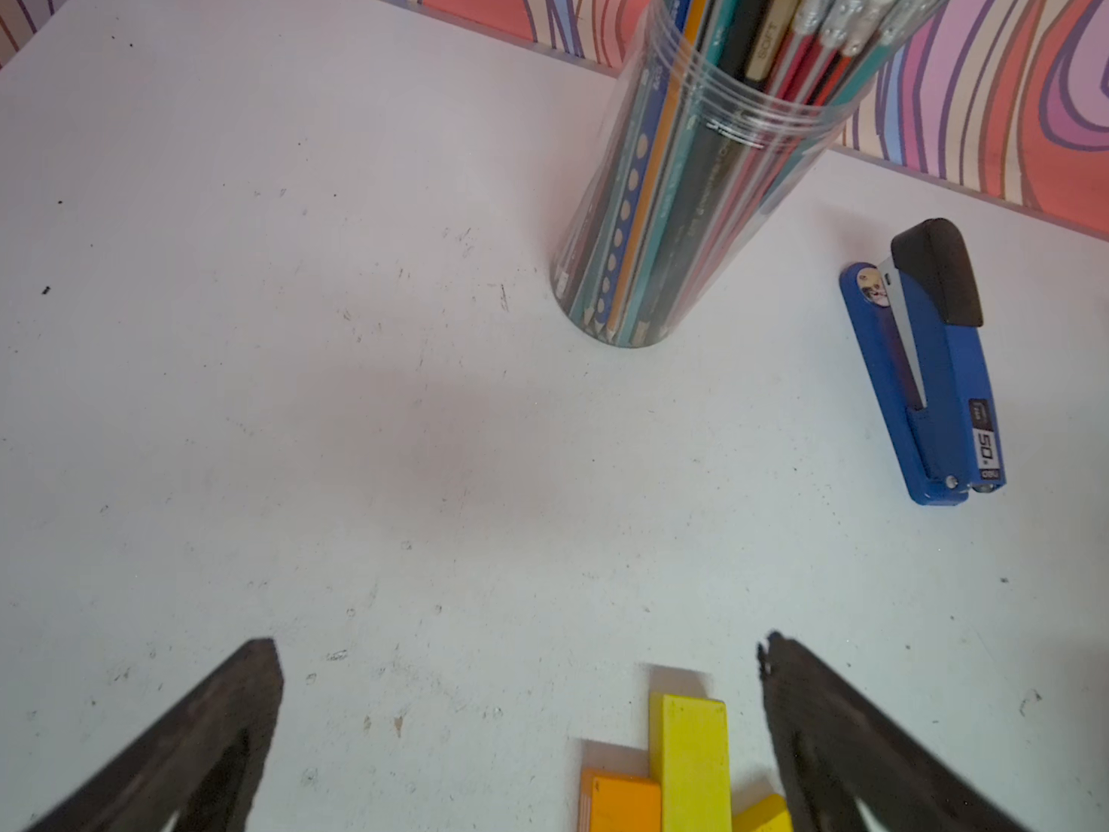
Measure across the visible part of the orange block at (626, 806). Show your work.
True size ≈ 3.1 cm
Opposite edges: (581, 804), (660, 808)
Apparent size = √((660 − 581)² + (808 − 804)²) = 79 px
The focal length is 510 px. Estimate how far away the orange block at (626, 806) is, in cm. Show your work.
Distance = focal length × true size / apparent size = 510 × 3.1 / 79 = 20.0 cm
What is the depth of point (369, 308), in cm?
26.6
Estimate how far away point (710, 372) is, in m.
0.291
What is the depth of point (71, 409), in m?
0.221
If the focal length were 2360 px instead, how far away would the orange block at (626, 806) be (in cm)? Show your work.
Distance = focal length × true size / apparent size = 2360 × 3.1 / 79 = 92.6 cm
